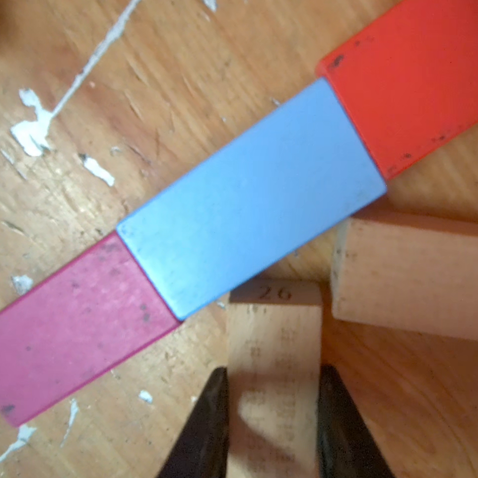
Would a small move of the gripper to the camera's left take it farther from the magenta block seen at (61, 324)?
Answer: no
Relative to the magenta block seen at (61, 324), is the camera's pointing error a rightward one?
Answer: yes
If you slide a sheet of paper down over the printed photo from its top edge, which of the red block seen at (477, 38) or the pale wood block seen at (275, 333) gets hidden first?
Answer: the red block
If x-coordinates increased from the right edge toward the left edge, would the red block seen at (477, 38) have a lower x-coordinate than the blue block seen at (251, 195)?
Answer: yes
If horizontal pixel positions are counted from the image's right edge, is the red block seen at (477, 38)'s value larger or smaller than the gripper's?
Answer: smaller
